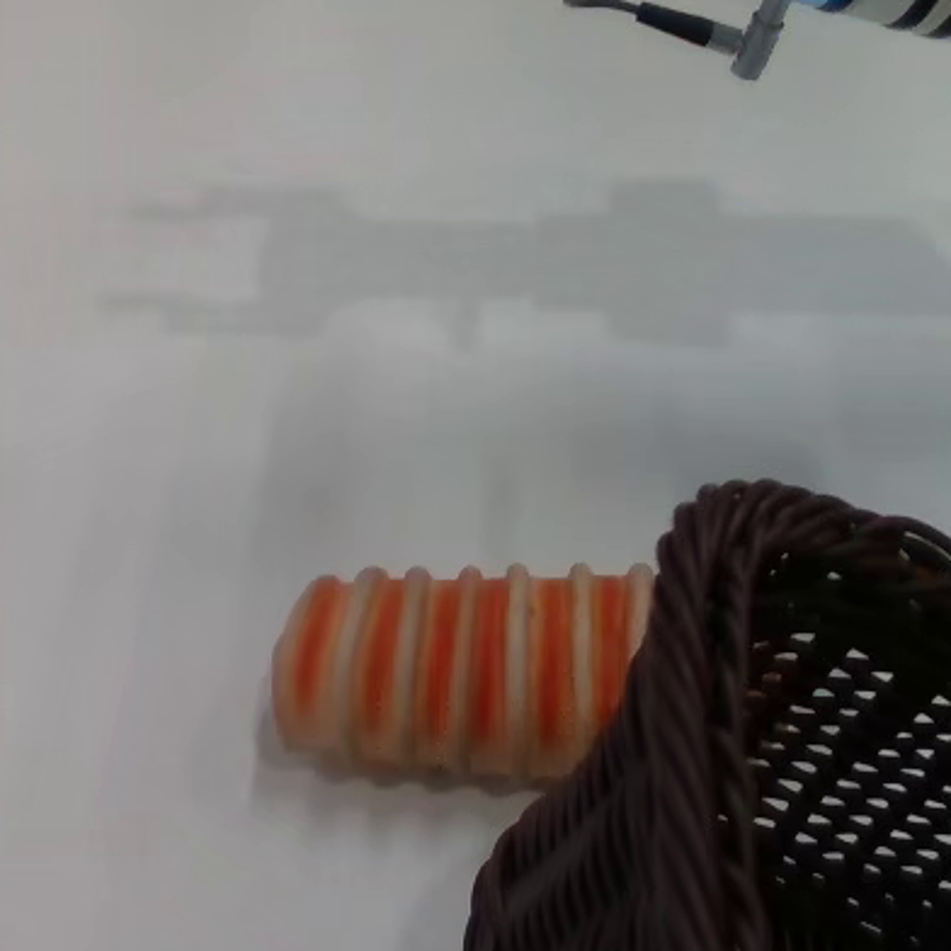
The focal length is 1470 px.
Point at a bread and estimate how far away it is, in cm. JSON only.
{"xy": [447, 665], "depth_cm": 45.0}
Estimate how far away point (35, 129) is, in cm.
75.4
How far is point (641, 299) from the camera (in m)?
0.628
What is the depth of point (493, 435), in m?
0.577
